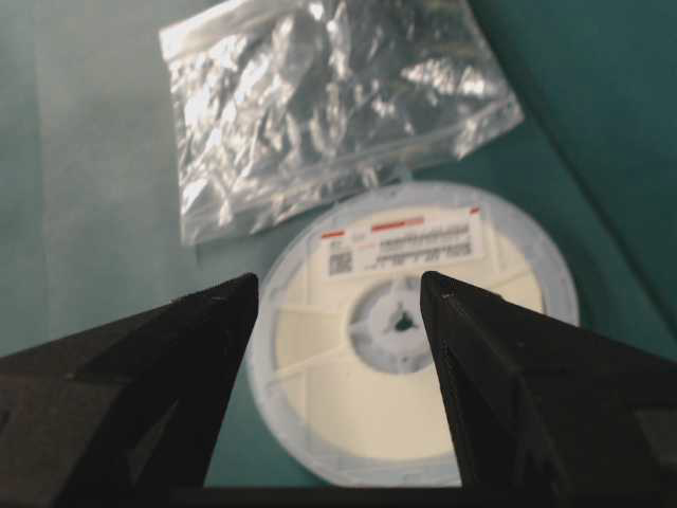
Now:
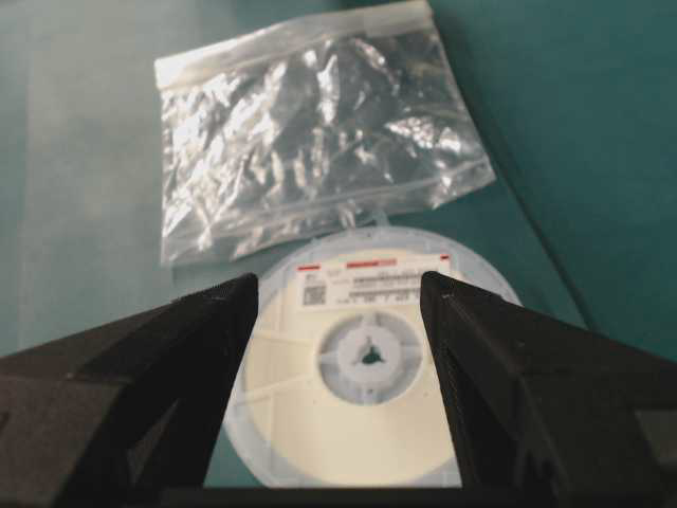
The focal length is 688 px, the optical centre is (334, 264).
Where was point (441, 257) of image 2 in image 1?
[471, 210]
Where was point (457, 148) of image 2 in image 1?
[480, 90]
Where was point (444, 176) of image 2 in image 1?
[469, 121]
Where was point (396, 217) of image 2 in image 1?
[421, 171]
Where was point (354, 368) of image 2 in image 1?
[387, 337]
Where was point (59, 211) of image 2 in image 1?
[79, 198]
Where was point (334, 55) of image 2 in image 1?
[343, 2]
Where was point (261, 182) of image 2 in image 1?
[277, 148]
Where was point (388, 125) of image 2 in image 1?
[405, 72]
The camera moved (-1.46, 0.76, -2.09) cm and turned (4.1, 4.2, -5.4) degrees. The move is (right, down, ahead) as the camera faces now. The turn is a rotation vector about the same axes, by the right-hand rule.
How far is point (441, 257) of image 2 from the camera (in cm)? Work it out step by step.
In image 1: (471, 210)
Lens distortion: small
With the camera's turn undone = (471, 210) rotated by (-4.1, -4.2, 5.4) degrees = (421, 270)
Shift in x = 421 - 441 = -20 px
Pixels from centre = 421 - 334 = 87 px
Depth = (focal length × move right - pixels from centre × move ahead) / shift = (688 × (-1.46) - 87 × (-2.09)) / (-20) = (-1004.48 - (-181.83)) / (-20) = -822.65 / (-20) = 41.1 cm
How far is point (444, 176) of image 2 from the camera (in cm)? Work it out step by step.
In image 1: (469, 121)
Lens distortion: small
With the camera's turn undone = (469, 121) rotated by (-4.1, -4.2, 5.4) degrees = (426, 184)
Shift in x = 426 - 444 = -18 px
Pixels from centre = 426 - 334 = 92 px
Depth = (focal length × move right - pixels from centre × move ahead) / shift = (688 × (-1.46) - 92 × (-2.09)) / (-18) = (-1004.48 - (-192.28)) / (-18) = -812.2 / (-18) = 45.1 cm
